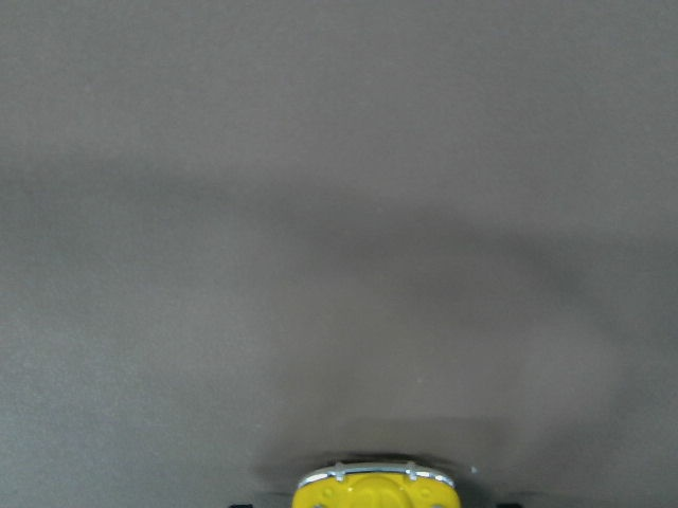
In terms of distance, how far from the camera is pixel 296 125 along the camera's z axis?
0.348 feet

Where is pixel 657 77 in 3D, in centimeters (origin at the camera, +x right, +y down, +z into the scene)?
(6.7, -3.7, 10.2)

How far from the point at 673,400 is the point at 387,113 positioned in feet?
0.379

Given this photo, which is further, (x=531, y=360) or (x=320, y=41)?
(x=531, y=360)

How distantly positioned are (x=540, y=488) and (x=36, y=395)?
0.495 feet

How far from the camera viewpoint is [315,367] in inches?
5.22

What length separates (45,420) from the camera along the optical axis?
13.9 centimetres

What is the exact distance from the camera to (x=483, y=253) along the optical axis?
0.119 metres

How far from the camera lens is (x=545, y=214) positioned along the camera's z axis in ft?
0.376

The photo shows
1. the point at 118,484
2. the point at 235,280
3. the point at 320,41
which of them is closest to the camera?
the point at 320,41

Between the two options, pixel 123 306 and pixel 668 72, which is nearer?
pixel 668 72

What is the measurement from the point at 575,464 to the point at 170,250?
0.436 ft

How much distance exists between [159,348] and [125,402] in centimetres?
2.2

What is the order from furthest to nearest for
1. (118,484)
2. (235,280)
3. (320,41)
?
1. (118,484)
2. (235,280)
3. (320,41)

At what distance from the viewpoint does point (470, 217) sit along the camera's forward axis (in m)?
0.115

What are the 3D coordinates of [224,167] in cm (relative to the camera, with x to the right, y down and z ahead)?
(-2.6, -2.0, 11.0)

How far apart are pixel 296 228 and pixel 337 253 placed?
0.038 feet

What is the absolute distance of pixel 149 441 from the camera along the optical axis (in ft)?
0.467

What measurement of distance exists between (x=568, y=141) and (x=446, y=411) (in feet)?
0.257

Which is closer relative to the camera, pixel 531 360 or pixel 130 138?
pixel 130 138

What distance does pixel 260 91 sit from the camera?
0.103 m

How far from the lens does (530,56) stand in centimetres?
10.1

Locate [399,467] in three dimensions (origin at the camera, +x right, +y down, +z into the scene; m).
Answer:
(0.017, 0.059, 0.137)
